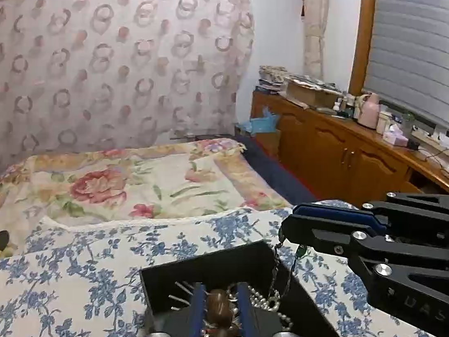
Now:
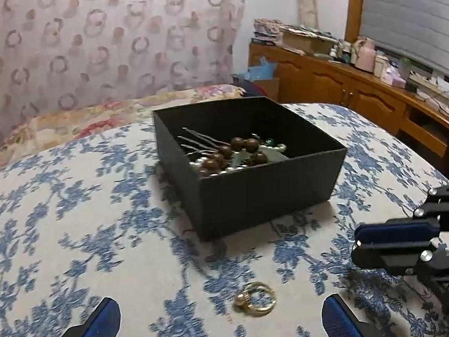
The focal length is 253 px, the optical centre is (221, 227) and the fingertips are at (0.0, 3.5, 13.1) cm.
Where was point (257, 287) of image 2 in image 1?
out of view
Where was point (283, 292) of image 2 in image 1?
out of view
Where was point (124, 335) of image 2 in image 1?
out of view
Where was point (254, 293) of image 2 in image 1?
out of view
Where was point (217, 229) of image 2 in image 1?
out of view
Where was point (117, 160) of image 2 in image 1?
[105, 297]
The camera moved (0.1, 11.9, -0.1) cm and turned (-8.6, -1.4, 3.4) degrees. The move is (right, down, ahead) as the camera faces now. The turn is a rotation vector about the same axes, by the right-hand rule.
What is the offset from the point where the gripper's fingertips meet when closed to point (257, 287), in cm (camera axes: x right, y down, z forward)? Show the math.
In image 1: out of view, so can't triangulate
Depth: about 15.8 cm
Right of the camera = (x - centre x) * depth / focal length = (257 - 221) * 15.8 / 253 = 2.2 cm
Down from the camera = (y - centre y) * depth / focal length = (287 - 227) * 15.8 / 253 = 3.7 cm
Offset = (right, down, depth) - fingertips = (2.2, 3.7, 15.8) - (0.0, 3.5, 13.1) = (2.2, 0.2, 2.7) cm
Would the fingertips close on that exact spot? no
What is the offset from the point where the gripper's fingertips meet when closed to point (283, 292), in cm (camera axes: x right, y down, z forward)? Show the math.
In image 1: out of view, so can't triangulate
Depth: about 15.6 cm
Right of the camera: about 4.0 cm
Down from the camera: about 4.2 cm
Offset = (right, down, depth) - fingertips = (4.0, 4.2, 15.6) - (0.0, 3.5, 13.1) = (4.0, 0.7, 2.5) cm
Would the fingertips close on that exact spot? no
